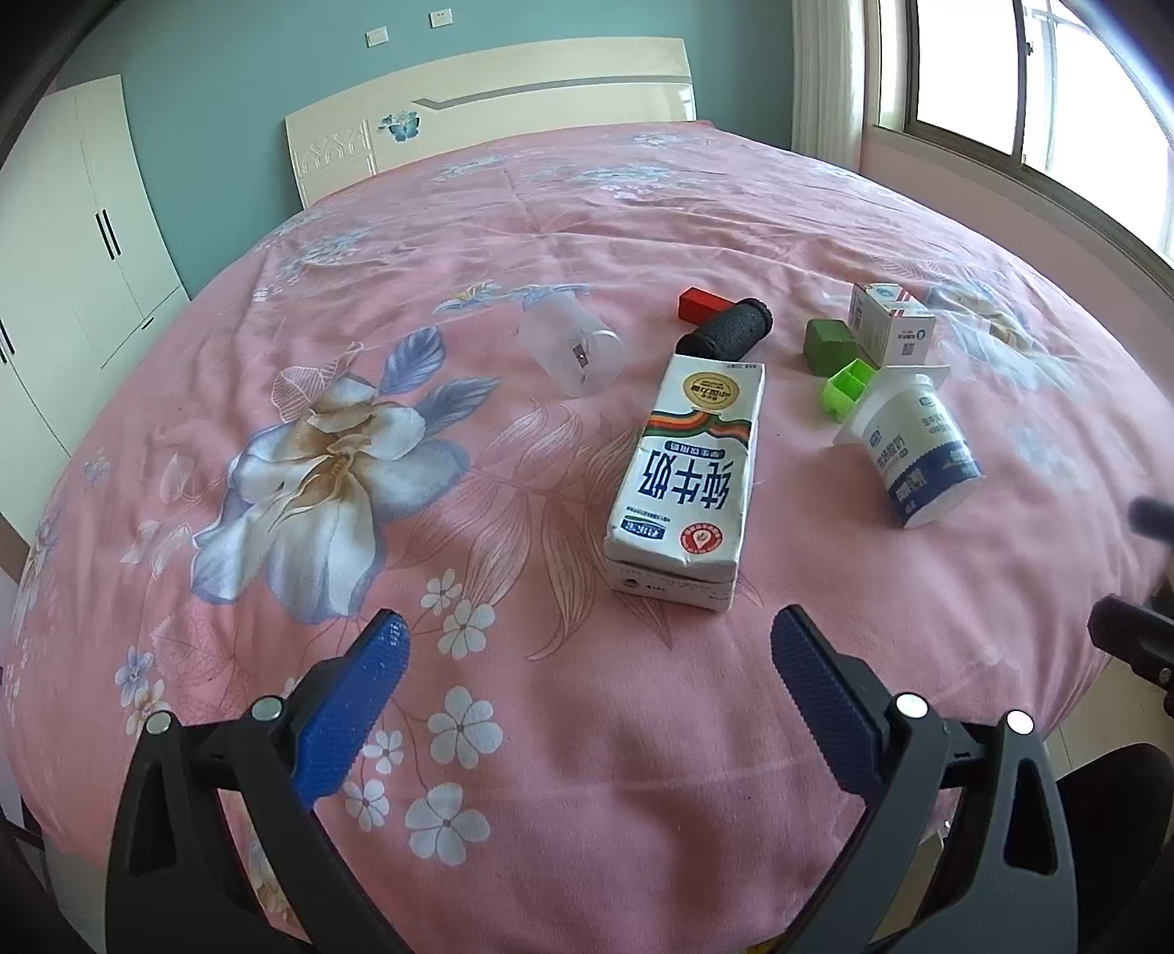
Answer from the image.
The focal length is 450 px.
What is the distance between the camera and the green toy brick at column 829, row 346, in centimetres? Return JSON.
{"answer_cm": 25.3}
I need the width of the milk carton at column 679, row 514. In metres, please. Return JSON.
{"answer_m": 0.048}
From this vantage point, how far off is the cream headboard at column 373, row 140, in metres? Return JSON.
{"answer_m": 1.286}
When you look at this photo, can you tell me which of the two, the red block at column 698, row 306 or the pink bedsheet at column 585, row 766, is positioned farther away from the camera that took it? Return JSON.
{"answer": "red block"}
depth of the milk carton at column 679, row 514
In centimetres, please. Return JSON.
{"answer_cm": 15.7}
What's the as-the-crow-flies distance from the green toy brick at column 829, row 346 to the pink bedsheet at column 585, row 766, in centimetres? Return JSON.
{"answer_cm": 27.2}
